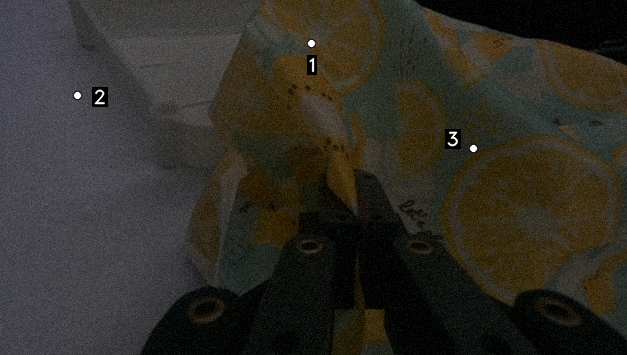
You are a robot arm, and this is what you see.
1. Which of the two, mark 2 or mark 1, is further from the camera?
Mark 2
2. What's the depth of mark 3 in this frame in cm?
14 cm
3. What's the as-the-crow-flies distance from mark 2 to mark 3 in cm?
25 cm
